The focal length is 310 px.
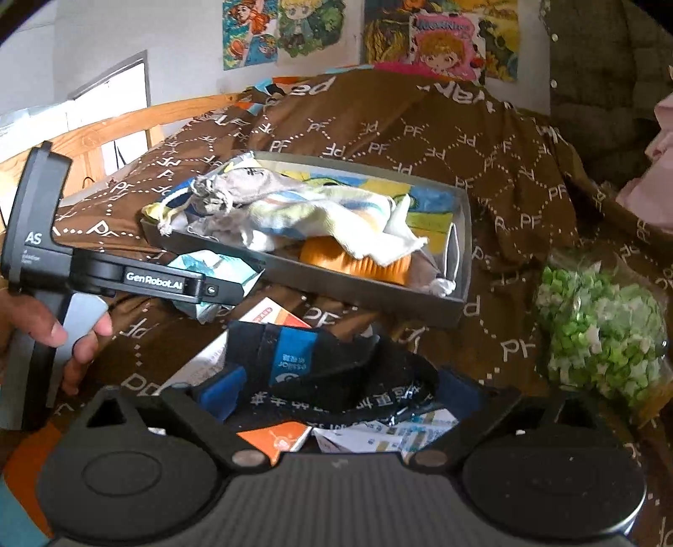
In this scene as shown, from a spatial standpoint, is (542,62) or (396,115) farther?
(542,62)

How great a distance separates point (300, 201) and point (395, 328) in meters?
0.128

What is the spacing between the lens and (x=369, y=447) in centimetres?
14.9

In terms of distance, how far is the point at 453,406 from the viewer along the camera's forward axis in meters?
0.109

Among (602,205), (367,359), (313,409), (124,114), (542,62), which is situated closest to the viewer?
(313,409)

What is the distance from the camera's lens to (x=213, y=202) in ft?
0.940

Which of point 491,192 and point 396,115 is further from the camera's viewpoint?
point 396,115

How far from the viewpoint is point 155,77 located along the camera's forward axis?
101.9cm

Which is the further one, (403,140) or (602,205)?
(403,140)

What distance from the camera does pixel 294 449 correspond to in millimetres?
143

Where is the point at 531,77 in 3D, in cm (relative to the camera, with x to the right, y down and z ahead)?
(62.7, -70.7, 69.3)

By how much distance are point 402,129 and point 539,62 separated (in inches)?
28.84

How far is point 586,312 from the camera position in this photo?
0.585 ft

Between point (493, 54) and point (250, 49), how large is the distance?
2.866 feet

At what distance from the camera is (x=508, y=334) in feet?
0.772

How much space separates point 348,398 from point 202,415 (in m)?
0.085

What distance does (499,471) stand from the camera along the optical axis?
0.047 metres

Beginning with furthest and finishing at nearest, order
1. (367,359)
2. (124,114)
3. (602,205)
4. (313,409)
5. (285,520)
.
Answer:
(124,114) > (602,205) > (367,359) > (313,409) > (285,520)

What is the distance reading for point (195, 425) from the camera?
6.5 cm

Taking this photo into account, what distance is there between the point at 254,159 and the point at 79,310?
41.0 cm

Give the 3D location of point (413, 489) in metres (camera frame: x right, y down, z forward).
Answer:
(0.013, 0.036, 0.047)

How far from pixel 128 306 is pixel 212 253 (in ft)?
0.314

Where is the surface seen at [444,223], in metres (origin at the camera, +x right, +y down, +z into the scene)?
(0.137, -0.090, 0.387)
